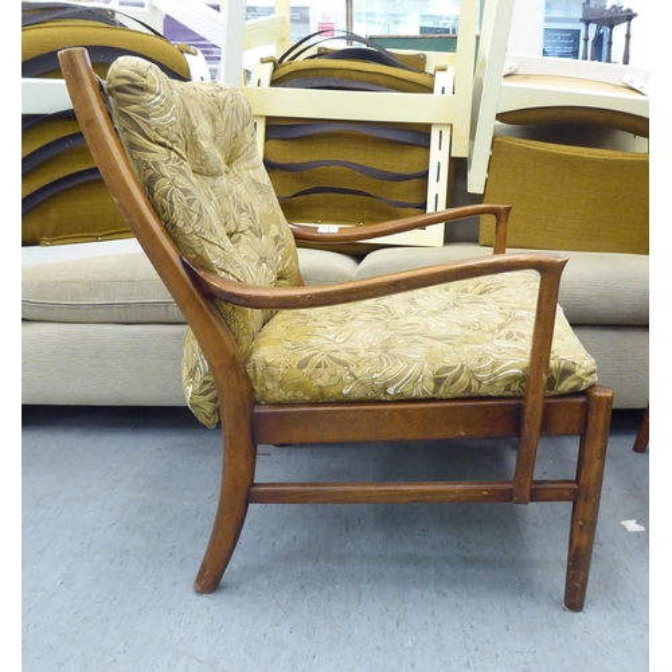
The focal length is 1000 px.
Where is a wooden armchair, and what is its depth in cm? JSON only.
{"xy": [335, 331], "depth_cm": 173.9}
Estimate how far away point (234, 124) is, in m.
1.941
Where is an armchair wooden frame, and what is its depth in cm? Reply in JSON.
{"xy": [359, 415], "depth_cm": 164.7}
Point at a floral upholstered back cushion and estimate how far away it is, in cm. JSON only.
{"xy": [206, 194], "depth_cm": 173.8}
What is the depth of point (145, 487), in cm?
211.0
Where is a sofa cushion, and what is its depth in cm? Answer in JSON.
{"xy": [124, 282], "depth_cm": 223.9}
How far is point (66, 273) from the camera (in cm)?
225.5
